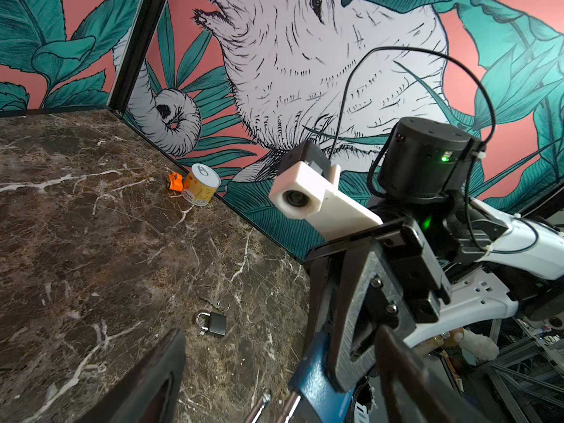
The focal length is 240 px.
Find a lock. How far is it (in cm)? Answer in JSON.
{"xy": [215, 326], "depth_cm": 38.1}
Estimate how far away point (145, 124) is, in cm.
69.6
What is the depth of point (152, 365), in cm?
7.3
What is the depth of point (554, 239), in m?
0.291
